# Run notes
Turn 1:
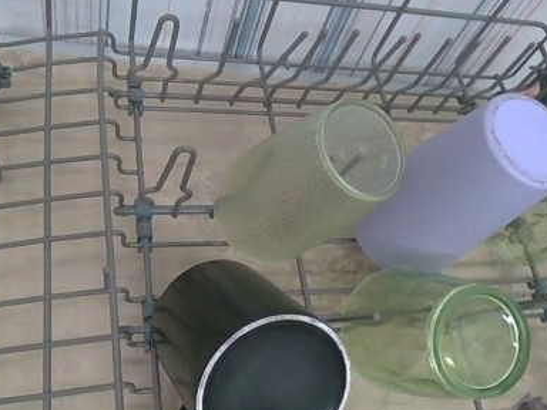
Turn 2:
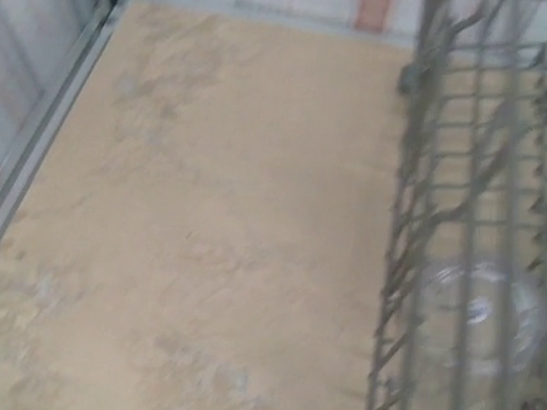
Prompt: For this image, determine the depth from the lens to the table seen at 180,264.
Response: 16.9 inches

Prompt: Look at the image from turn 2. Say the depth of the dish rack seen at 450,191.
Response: 18.5 inches

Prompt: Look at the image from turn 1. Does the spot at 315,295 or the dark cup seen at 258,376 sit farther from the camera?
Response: The spot at 315,295

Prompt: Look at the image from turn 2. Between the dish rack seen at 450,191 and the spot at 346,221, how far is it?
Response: 3.6 inches

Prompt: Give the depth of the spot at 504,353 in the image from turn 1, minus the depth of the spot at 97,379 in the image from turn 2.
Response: -2.8 inches

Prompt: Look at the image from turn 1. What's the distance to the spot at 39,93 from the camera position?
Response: 16.1 inches

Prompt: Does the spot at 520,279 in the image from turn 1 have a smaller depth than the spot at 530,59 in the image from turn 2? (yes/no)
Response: Yes

